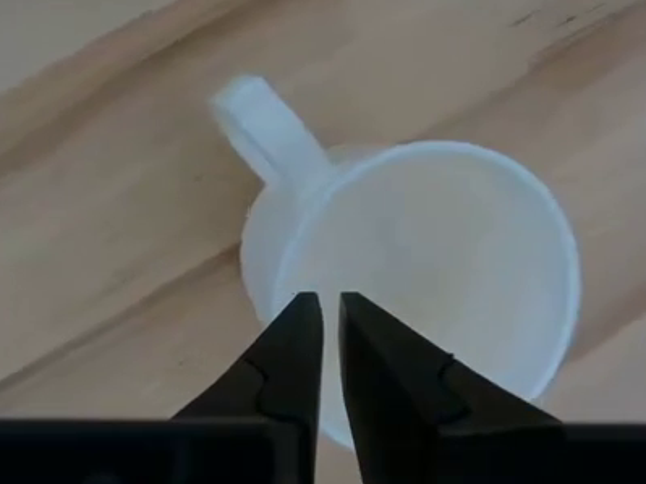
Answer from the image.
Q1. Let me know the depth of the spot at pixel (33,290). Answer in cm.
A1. 19.0 cm or so.

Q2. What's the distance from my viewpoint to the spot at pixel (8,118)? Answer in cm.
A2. The camera is 17.7 cm from the spot at pixel (8,118).

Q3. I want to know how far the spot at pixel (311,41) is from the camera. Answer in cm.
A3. 19.9 cm from the camera.

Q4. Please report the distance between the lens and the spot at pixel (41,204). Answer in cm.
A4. It's about 18.5 cm away.

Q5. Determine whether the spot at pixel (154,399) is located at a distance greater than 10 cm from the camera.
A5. yes

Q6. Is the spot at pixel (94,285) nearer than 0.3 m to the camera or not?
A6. yes

